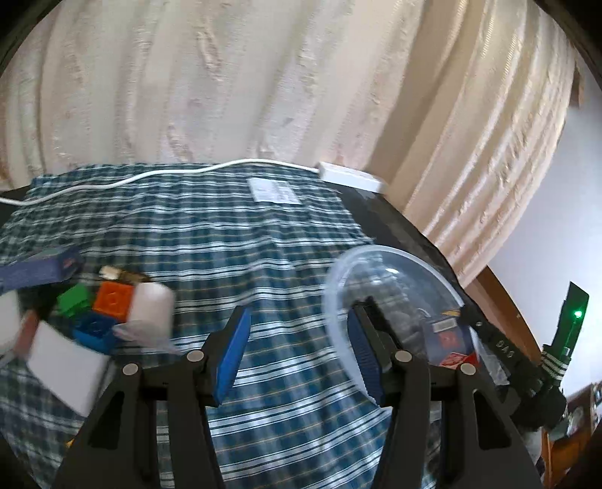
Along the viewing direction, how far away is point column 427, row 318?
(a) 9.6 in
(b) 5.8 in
(a)
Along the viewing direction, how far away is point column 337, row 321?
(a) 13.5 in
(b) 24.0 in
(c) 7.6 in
(c)
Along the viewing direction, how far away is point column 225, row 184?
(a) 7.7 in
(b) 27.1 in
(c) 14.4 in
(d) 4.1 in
(c)
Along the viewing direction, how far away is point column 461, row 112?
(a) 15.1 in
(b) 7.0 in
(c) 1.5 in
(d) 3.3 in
(a)
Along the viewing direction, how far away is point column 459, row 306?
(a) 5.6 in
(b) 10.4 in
(b)
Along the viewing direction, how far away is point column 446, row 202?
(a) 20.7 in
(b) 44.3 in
(a)
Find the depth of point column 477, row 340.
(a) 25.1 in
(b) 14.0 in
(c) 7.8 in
(c)
